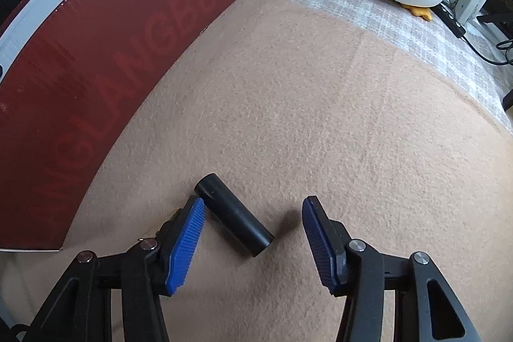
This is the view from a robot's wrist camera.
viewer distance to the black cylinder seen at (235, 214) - 11.9 centimetres
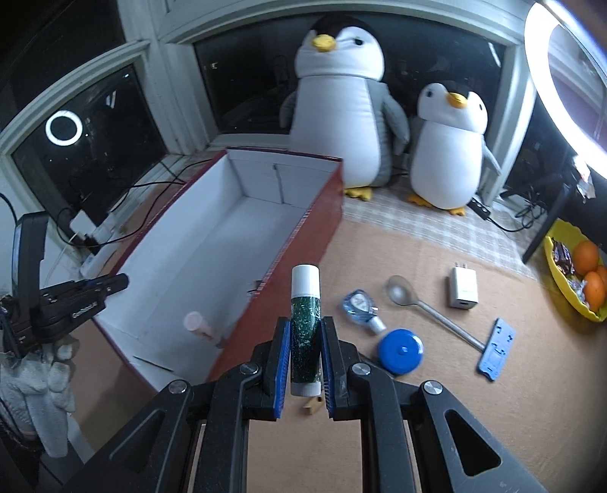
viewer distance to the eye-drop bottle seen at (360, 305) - 25.0 centimetres
